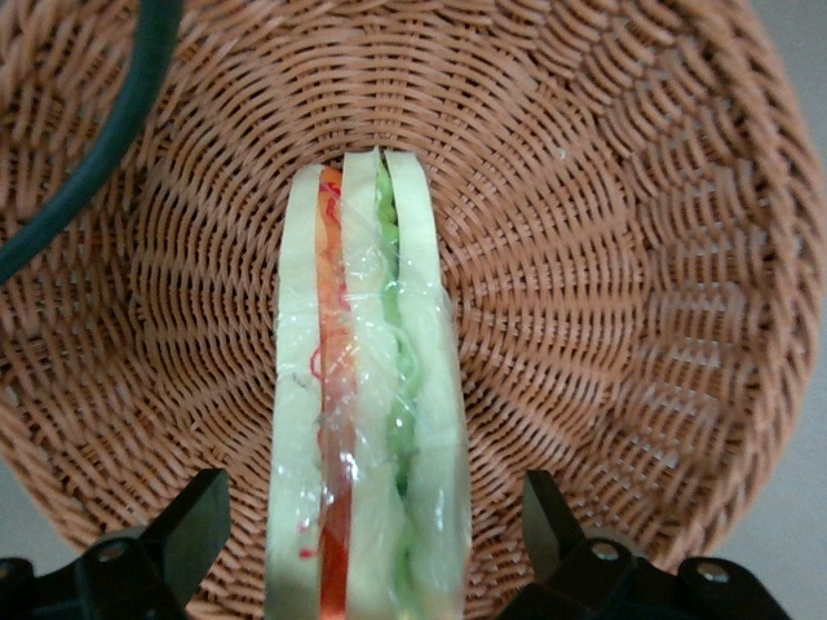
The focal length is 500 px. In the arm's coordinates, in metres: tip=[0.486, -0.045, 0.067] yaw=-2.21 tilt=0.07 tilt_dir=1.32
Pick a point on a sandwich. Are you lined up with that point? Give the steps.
Sandwich: pixel (368, 402)
Where the gripper would land: (379, 477)
Offset right in the image ≈ 0.003 m
Offset up in the image ≈ 0.037 m
Image right, in the arm's axes = (cos(yaw), sin(yaw)) = (cos(-2.21), sin(-2.21)) = (-0.597, -0.803)
Image up, in the arm's axes = (-sin(yaw), cos(yaw)) = (0.803, -0.597)
Move = offset right × image right + offset up × image up = 0.003 × (-0.597, -0.803) + 0.037 × (0.803, -0.597) = (0.028, -0.024) m
Goal = tip + move = (0.486, -0.045) + (0.028, -0.024) = (0.514, -0.069) m
Length of the move = √(0.028² + (-0.024)²) = 0.037 m
Lined up (within 0.02 m)? 0.037 ≥ 0.02, so no
